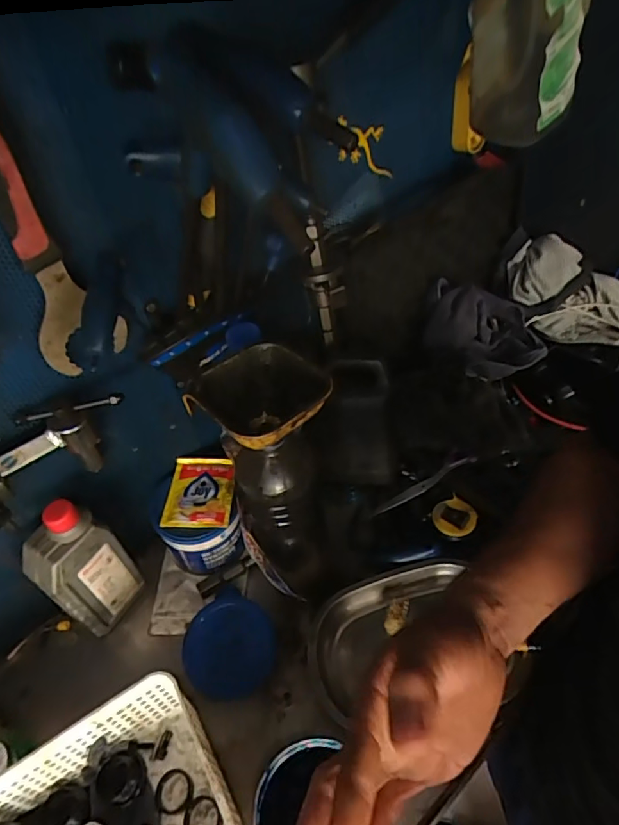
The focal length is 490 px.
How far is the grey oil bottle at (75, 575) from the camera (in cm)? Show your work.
Edges: (41, 514), (137, 596)
Physical span ≈ 13.7 cm
Span in pixels = √((137 − 41)² + (596 − 514)²) = 126 px
Depth = focal length × physical span / span in pixels = 490 × 13.7 / 126 = 53.3 cm
